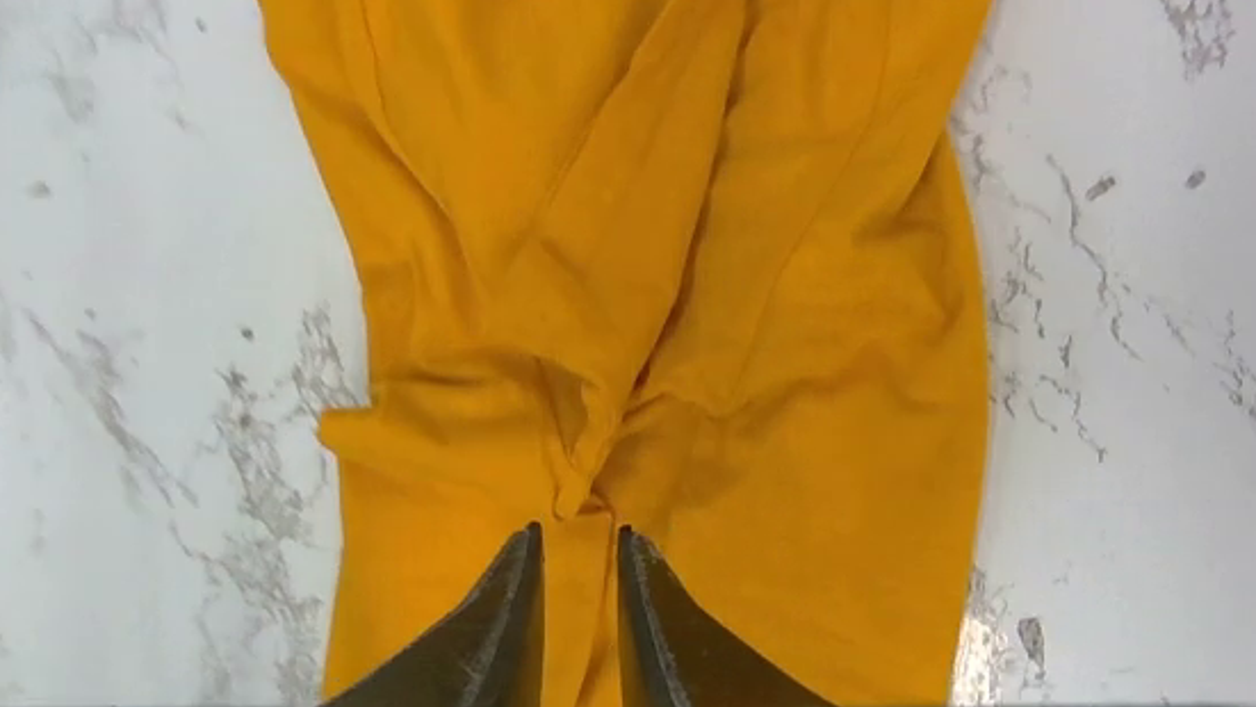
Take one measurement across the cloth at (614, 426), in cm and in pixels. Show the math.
True size ≈ 21.7 cm
Opposite edges: (322, 426), (985, 426)
Size in the image = 985 − 322 = 663 px
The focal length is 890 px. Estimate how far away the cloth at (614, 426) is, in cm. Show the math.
Distance = focal length × true size / size in the image = 890 × 21.7 / 663 = 29.1 cm
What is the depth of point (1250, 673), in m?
0.268
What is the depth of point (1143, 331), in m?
0.277
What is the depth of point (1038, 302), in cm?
28.5
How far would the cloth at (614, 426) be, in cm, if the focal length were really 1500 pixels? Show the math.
Distance = focal length × true size / size in the image = 1500 × 21.7 / 663 = 49.1 cm
